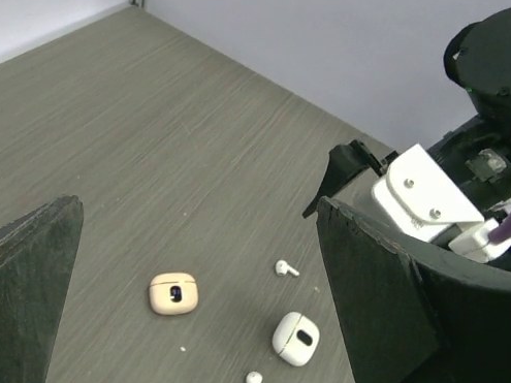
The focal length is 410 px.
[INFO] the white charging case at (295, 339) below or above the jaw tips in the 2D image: below
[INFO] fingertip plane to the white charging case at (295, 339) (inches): 1.7
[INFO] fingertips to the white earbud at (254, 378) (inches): 13.3
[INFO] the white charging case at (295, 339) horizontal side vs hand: right
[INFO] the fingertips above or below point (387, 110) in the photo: below
